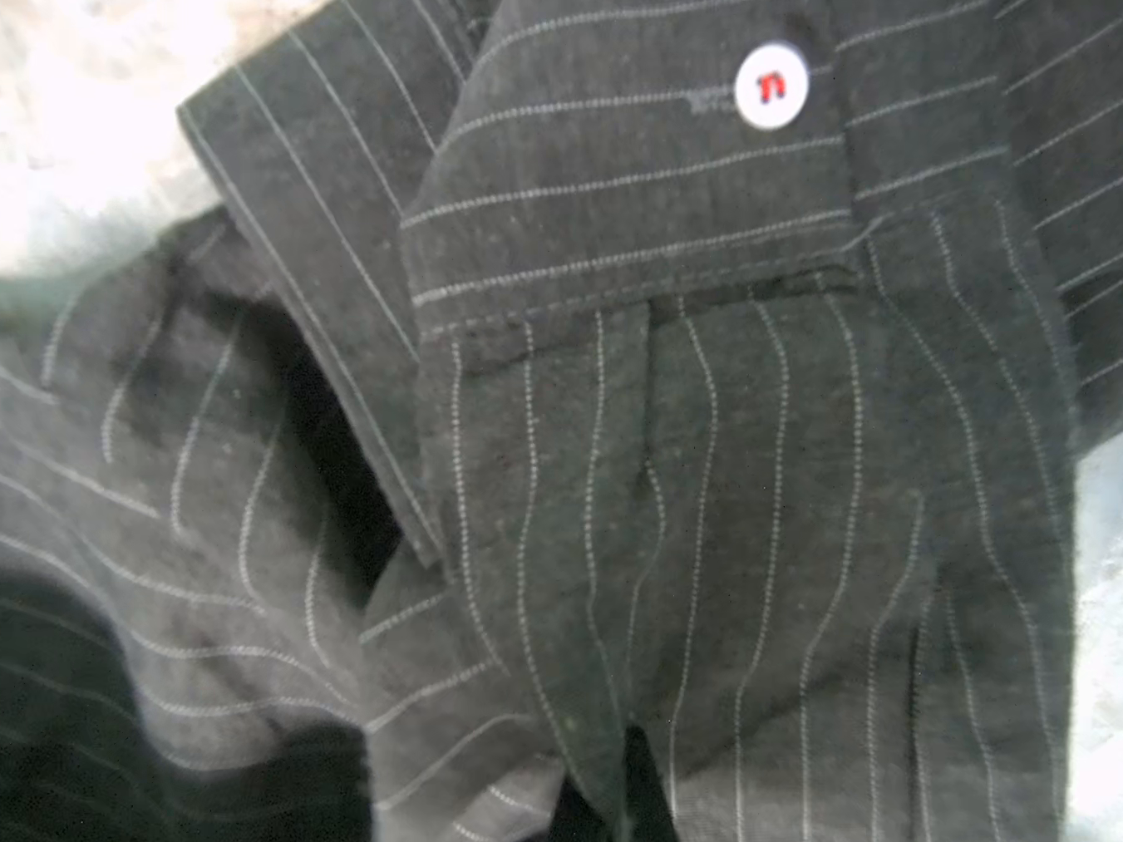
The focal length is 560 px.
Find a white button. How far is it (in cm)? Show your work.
Location: (771, 78)
Edge pixels: (735, 78), (807, 93)
Apparent span = sqrt((807 - 735)**2 + (93 - 78)**2) = 74 px
Physical span ~ 1.1 cm
Depth = focal length * physical span / apparent span = 560 * 1.1 / 74 = 8.3 cm
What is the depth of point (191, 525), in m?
0.10
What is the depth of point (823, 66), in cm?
8.7
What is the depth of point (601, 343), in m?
0.08
